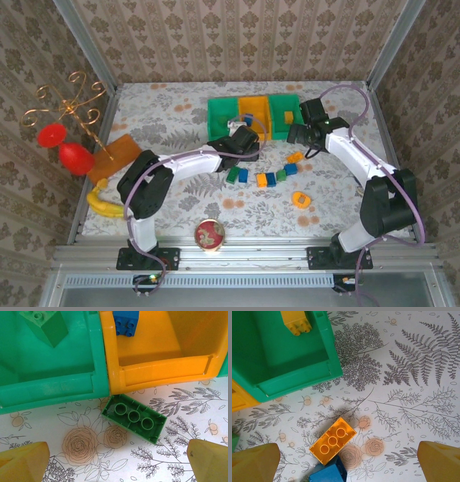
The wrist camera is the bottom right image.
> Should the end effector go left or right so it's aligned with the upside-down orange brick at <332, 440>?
Left
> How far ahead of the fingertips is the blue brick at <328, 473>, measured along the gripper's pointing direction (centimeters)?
~5.0 cm
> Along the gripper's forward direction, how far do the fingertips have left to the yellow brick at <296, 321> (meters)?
~0.146 m
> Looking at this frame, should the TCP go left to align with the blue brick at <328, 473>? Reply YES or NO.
YES
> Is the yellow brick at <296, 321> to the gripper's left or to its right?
Left
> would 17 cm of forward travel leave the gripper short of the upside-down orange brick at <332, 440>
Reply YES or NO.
NO
